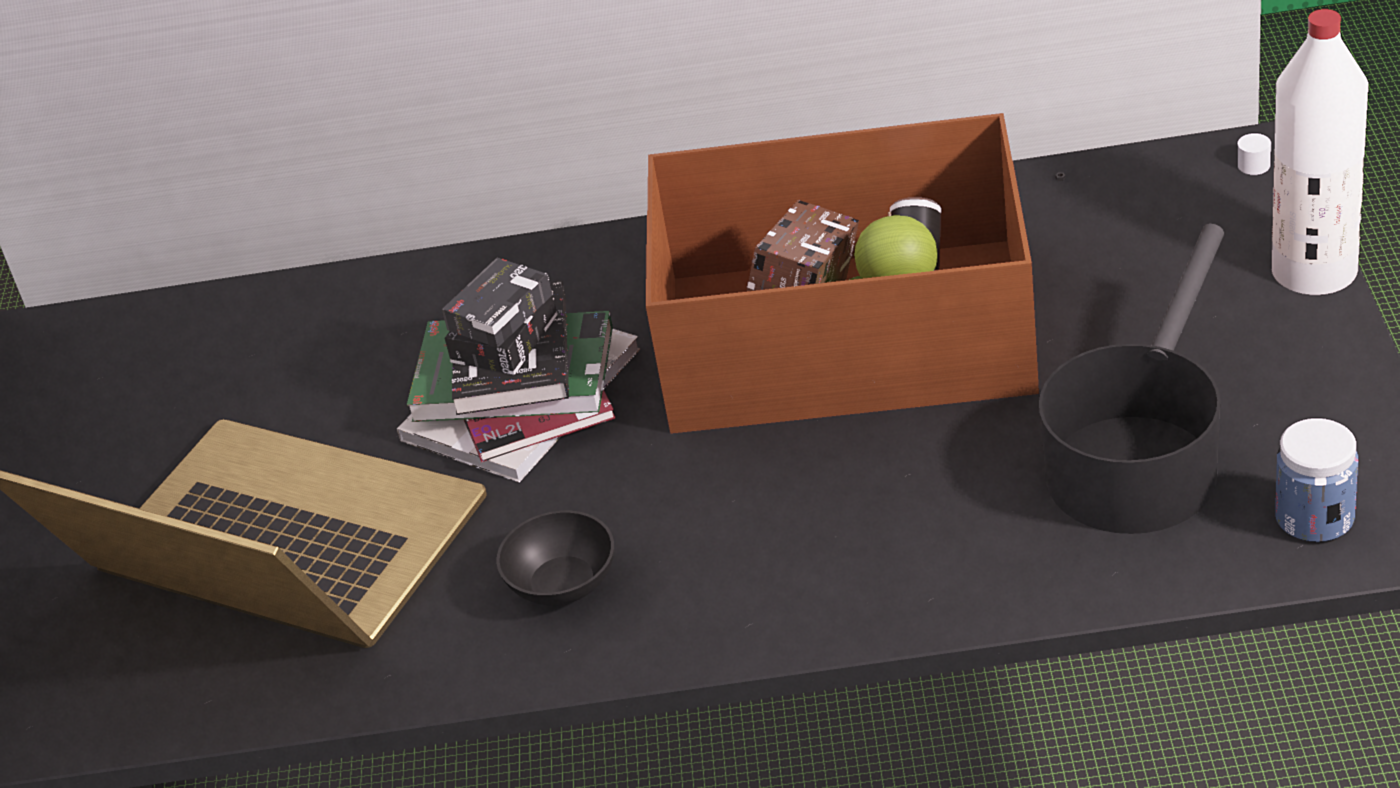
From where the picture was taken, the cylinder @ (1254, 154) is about 9 ft away.
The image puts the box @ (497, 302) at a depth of 8 ft.
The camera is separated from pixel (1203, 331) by 8 ft.
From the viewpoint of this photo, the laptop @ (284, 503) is 8 ft away.
